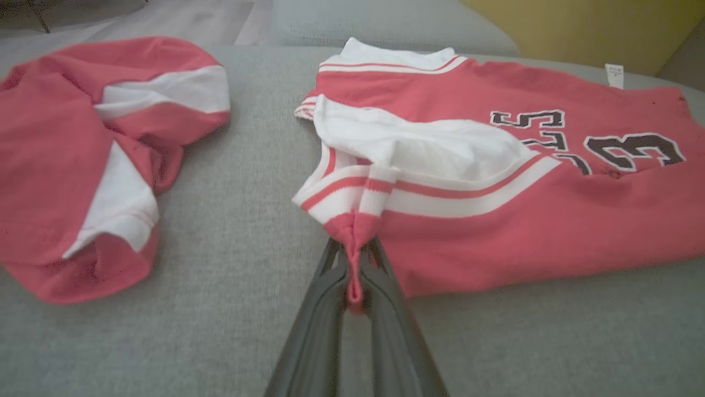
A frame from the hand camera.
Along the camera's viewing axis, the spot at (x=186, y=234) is 14.2 cm out.
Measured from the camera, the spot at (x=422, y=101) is 22.0 cm away.
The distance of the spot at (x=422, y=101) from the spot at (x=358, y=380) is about 19.6 cm.
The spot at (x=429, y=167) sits 14.5 cm from the camera.
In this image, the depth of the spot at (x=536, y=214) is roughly 14.6 cm.
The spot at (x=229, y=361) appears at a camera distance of 11.0 cm.
